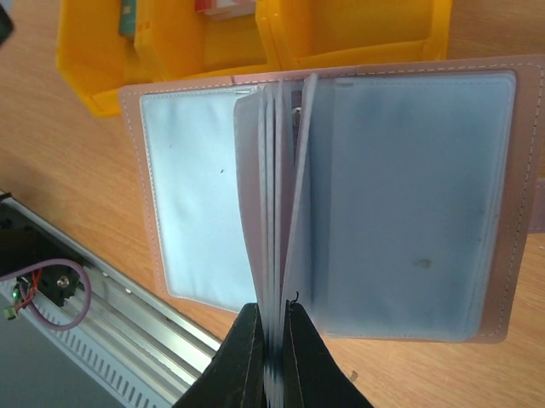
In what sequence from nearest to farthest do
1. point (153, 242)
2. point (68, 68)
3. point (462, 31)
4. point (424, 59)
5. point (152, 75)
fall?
point (153, 242) → point (424, 59) → point (462, 31) → point (152, 75) → point (68, 68)

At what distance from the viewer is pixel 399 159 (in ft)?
0.34

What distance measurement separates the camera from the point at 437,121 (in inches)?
3.90

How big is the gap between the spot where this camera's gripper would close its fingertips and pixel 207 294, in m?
0.06

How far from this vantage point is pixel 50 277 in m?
0.43

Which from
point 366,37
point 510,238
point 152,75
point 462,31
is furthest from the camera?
point 152,75

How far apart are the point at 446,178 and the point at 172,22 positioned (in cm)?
29.9

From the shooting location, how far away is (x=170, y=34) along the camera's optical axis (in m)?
0.31

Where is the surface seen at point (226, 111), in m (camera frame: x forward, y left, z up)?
(0.119, 0.016, 0.032)

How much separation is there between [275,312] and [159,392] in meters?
0.35

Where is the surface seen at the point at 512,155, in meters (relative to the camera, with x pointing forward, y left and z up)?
(0.102, -0.075, 0.014)

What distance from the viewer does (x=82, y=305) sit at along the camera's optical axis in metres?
0.41

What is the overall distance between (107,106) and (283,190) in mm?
355

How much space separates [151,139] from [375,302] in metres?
0.11

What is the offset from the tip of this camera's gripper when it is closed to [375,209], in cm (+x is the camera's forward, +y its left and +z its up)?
(1.5, -3.4, 3.1)

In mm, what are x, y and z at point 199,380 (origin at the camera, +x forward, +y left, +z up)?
(56, 12, -30)

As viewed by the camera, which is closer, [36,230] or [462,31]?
[462,31]

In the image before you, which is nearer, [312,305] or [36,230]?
[312,305]

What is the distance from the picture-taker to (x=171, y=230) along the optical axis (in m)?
0.15

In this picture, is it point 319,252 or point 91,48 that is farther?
point 91,48

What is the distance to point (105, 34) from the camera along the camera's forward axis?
1.240 ft

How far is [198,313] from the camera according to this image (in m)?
0.35

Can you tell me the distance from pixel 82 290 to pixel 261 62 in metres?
0.35

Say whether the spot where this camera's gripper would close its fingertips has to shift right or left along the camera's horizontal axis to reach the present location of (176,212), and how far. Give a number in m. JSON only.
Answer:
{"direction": "left", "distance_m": 0.040}

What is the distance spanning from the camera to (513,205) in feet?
0.35

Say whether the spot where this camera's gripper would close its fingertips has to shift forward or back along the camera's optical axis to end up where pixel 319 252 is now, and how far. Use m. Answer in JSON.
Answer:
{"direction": "forward", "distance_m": 0.020}

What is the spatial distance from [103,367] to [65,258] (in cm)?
14.0
